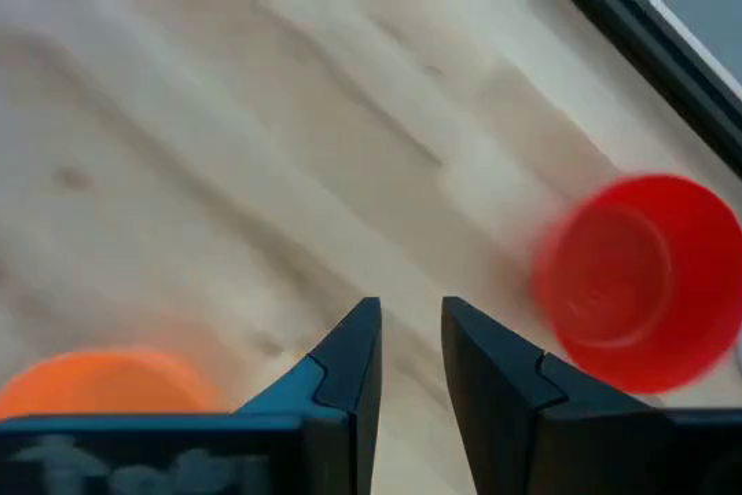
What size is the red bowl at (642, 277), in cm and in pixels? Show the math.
Real span ~ 11.2 cm
Edges: (595, 197), (706, 371)
Span in the image = sqrt((706 - 595)**2 + (371 - 197)**2) = 206 px
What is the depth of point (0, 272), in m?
0.250
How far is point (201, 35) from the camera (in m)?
0.254
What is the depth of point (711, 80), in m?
0.267
